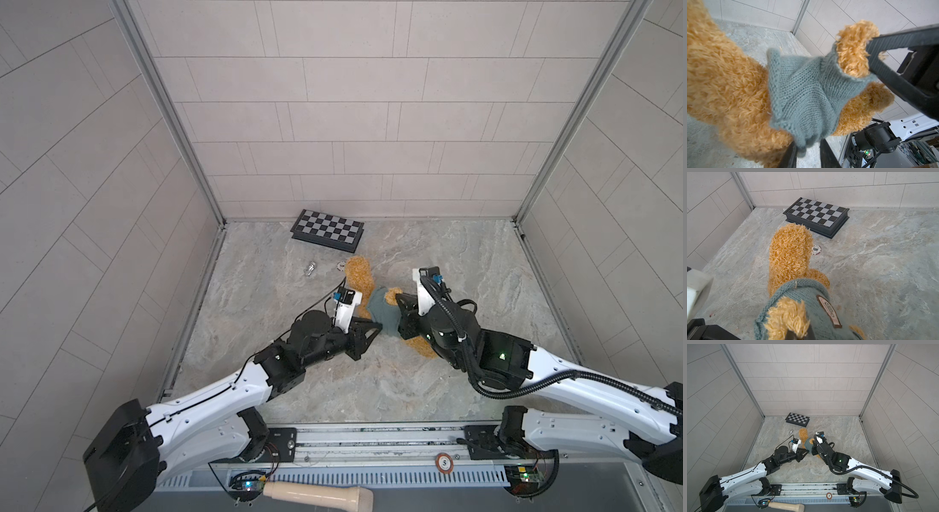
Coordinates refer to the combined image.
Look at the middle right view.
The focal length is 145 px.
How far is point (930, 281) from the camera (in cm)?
34.9
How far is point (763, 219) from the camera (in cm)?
73.2
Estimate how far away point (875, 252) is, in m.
0.439
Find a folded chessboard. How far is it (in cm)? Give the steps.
Position in the image: (817, 215)
Edge pixels: (785, 210), (843, 224)
Apparent size = √((843 - 785)² + (224 - 210)²) = 60 px
Physical size ≈ 25.5 cm
Depth = focal length · physical size / apparent size = 145 · 25.5 / 60 = 61.6 cm
